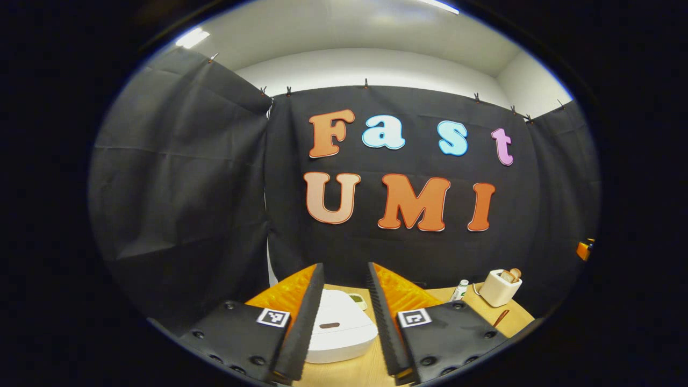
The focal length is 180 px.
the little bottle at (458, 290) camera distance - 47.7 centimetres.
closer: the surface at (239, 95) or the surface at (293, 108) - The surface at (239, 95).
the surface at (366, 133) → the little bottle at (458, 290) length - 97.5 centimetres.
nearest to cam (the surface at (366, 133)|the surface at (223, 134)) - The surface at (223, 134).
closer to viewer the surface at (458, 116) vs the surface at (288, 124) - The surface at (458, 116).
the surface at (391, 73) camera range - 85.7 centimetres.
